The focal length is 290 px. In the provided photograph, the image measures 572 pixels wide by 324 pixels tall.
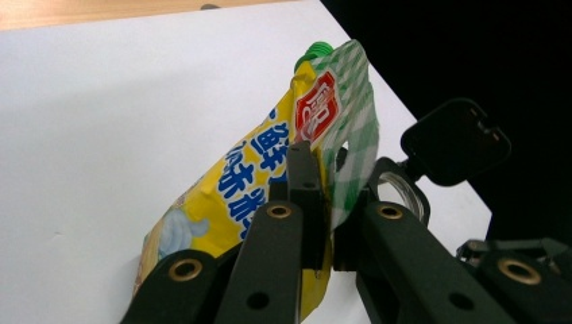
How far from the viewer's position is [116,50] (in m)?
0.273

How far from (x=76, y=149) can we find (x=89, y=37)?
11.6 cm

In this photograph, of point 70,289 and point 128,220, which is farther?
point 128,220

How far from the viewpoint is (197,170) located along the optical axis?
0.263m

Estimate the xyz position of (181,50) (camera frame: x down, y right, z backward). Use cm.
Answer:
(-12.0, -11.3, -31.4)

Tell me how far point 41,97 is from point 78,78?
0.107 feet

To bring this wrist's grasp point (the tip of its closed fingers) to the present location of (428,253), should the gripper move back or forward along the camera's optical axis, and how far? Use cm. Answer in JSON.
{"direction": "back", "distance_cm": 5.2}

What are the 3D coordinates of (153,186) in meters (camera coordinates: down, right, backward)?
(0.020, -0.107, -0.236)

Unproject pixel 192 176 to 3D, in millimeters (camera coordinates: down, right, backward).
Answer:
(12, -83, -258)

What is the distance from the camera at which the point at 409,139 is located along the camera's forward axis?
0.282 meters

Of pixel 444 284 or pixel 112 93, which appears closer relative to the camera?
pixel 444 284

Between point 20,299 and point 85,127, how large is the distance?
12.2 cm

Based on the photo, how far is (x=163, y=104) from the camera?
0.899ft

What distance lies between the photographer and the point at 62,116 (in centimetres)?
22.3

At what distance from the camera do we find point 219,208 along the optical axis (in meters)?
0.142

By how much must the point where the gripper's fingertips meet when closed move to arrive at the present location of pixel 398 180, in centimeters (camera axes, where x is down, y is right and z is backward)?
(1.5, 9.9, -17.3)

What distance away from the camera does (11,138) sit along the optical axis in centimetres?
20.0

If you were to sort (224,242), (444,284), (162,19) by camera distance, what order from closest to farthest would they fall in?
(444,284)
(224,242)
(162,19)

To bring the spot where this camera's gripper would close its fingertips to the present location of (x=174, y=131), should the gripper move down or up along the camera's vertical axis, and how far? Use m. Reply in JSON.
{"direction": "up", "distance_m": 0.030}

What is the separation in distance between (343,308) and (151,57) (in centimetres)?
31.0

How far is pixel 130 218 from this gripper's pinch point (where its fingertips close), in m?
0.169

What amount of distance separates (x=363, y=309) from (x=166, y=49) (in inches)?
13.16

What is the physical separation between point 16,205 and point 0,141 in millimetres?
48

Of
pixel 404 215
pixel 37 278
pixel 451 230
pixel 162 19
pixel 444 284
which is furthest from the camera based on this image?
pixel 451 230

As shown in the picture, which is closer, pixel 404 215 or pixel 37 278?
pixel 404 215

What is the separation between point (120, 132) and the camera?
24.0 cm

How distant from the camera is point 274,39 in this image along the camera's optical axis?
0.409 m
